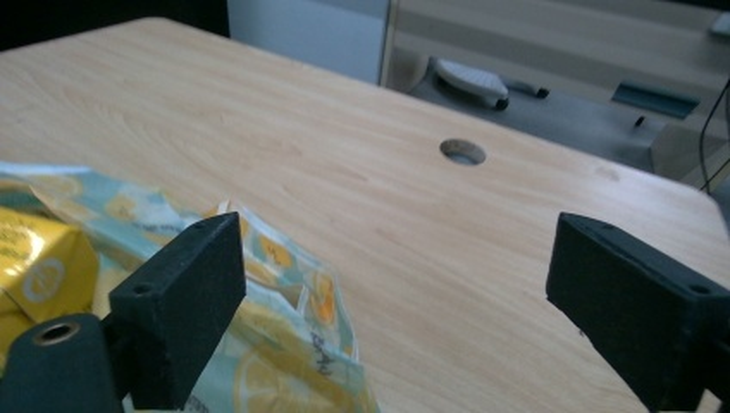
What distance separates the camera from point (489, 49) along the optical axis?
127.7cm

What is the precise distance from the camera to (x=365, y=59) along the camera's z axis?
1.434m

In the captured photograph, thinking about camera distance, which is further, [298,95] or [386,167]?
[298,95]

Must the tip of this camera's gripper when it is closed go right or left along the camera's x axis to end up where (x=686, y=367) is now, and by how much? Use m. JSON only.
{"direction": "right", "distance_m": 0.045}

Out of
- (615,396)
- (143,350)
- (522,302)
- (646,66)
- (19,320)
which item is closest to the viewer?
(143,350)

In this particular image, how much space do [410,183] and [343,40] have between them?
123.7cm

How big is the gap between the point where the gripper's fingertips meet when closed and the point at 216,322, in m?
0.055

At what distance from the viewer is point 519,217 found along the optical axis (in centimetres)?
32.4

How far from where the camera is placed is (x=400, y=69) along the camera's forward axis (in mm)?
1572

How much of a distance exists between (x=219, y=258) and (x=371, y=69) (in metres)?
1.475

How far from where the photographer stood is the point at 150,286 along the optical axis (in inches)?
2.47

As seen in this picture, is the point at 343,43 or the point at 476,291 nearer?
the point at 476,291

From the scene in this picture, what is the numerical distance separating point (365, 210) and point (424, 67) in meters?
1.735

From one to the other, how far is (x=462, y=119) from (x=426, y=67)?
1.603 metres

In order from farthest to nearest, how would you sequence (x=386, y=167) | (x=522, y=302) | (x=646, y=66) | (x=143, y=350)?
(x=646, y=66) > (x=386, y=167) > (x=522, y=302) > (x=143, y=350)

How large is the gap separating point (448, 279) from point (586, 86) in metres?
1.206

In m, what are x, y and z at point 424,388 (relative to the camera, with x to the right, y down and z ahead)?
(0.033, 0.101, 0.206)

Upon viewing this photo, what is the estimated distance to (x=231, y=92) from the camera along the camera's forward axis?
44.2 cm

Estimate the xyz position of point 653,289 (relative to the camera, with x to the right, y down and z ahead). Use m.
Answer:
(0.052, 0.015, 0.066)

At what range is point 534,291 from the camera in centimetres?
26.4

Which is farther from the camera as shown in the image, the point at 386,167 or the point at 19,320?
the point at 386,167

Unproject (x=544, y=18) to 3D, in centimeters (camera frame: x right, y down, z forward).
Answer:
(55.6, -58.0, 114.4)

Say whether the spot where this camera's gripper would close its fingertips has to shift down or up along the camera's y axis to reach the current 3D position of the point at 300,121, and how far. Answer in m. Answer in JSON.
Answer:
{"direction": "up", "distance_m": 0.099}

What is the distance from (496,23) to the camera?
48.10 inches

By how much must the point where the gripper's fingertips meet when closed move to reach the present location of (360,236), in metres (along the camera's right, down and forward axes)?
(-0.012, 0.017, 0.175)

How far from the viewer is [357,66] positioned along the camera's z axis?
4.804 feet

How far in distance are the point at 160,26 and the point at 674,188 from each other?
2.353ft
